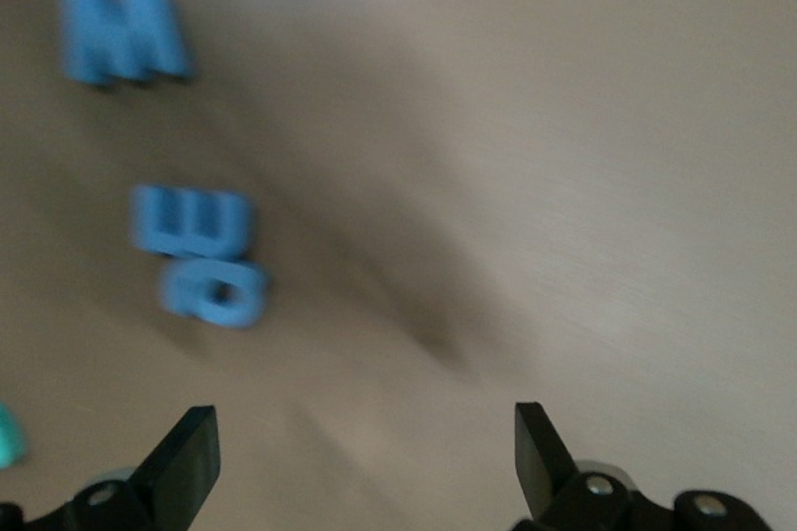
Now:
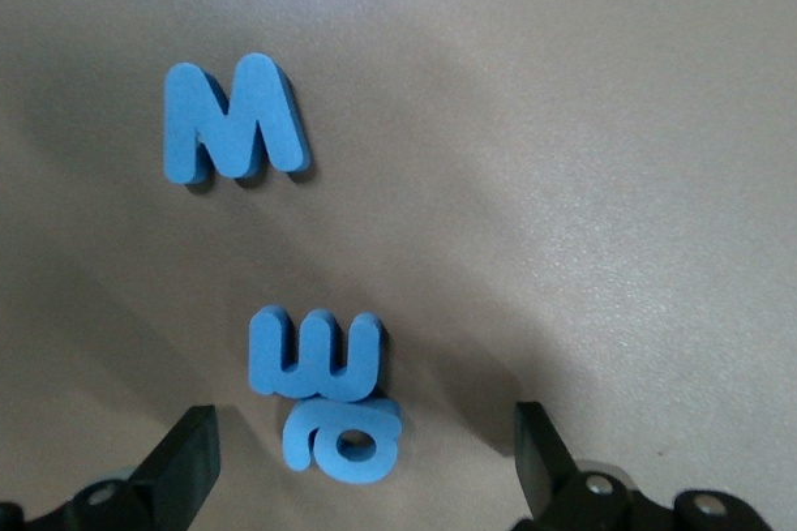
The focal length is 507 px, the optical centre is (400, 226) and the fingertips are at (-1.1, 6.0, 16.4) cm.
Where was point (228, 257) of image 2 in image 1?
[117, 138]
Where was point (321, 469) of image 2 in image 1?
[193, 310]
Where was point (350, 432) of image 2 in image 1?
[219, 284]
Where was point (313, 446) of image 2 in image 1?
[185, 292]
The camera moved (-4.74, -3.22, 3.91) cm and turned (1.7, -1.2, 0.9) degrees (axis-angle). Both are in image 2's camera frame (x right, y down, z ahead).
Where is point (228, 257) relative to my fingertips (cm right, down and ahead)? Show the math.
In image 1: (117, 138)
Lens distortion: small
With the camera's turn undone = (117, 138) rotated by (-1.7, 1.2, -0.9) degrees = (131, 159)
Disparity in y = 159 - 257 = -98 px
Pixels from centre = 159 - 226 = -67 px
Depth = (focal length * move down - pixels from centre * move ahead) / disparity = (507 * (-3.22) - (-67) * 3.91) / (-98) = (-1632.54 - (-261.97)) / (-98) = -1370.57 / (-98) = 14.0 cm
Right of the camera = (x - centre x) * depth / focal length = (228 - 400) * 14.0 / 507 = -4.7 cm
Down from the camera = (y - centre y) * depth / focal length = (257 - 226) * 14.0 / 507 = 0.9 cm
From the fingertips = (right, down, depth) - fingertips = (-4.7, 0.9, 14.0) - (-1.1, 6.0, 16.4) = (-3.6, -5.1, -2.4) cm
Between the fingers? no
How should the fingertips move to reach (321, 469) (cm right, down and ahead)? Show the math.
In image 1: (193, 310)
Lens distortion: small
With the camera's turn undone = (193, 310) rotated by (-1.7, 1.2, -0.9) degrees = (206, 328)
Disparity in y = 328 - 469 = -141 px
Pixels from centre = 328 - 226 = 102 px
Depth = (focal length * move down - pixels from centre * move ahead) / disparity = (507 * (-3.22) - 102 * 3.91) / (-141) = (-1632.54 - 398.82) / (-141) = -2031.36 / (-141) = 14.4 cm
Right of the camera = (x - centre x) * depth / focal length = (321 - 400) * 14.4 / 507 = -2.2 cm
Down from the camera = (y - centre y) * depth / focal length = (469 - 226) * 14.4 / 507 = 6.9 cm
From the fingertips = (right, down, depth) - fingertips = (-2.2, 6.9, 14.4) - (-1.1, 6.0, 16.4) = (-1.1, 0.9, -2.0) cm
Between the fingers? yes
